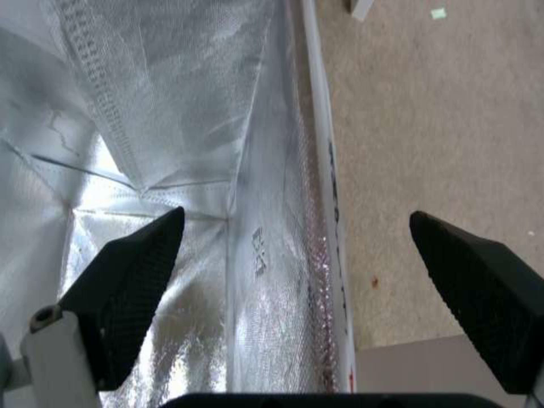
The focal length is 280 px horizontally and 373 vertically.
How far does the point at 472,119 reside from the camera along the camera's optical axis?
0.561 meters

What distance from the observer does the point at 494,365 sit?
0.080 meters

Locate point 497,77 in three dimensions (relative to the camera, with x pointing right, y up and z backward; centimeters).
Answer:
(51.5, 22.1, -62.3)

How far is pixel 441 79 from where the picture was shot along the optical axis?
57.5 cm

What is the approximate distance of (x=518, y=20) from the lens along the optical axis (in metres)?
0.715

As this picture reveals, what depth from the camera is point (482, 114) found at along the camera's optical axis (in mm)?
573

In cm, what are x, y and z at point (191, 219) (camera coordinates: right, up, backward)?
(-10.7, -1.3, -36.2)

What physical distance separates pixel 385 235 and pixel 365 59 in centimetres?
27.3

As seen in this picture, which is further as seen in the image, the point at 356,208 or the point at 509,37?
the point at 509,37

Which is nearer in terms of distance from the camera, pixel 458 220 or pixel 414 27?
pixel 458 220

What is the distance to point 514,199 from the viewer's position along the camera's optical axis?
1.708ft

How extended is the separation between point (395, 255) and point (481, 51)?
497 millimetres

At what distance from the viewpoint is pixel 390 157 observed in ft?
1.560

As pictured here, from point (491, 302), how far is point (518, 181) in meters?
0.626

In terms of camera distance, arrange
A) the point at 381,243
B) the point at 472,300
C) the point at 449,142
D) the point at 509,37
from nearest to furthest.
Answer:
the point at 472,300
the point at 381,243
the point at 449,142
the point at 509,37

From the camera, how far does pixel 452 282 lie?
9.6 centimetres

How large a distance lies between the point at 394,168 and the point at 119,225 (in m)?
0.423

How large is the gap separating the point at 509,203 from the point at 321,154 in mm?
588

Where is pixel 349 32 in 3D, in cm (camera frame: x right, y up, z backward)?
(15.6, 26.2, -54.9)

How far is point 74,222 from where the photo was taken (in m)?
0.324

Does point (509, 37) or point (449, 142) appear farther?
point (509, 37)

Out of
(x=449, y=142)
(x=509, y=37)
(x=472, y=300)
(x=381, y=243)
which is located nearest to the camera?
(x=472, y=300)

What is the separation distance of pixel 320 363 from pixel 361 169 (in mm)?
390
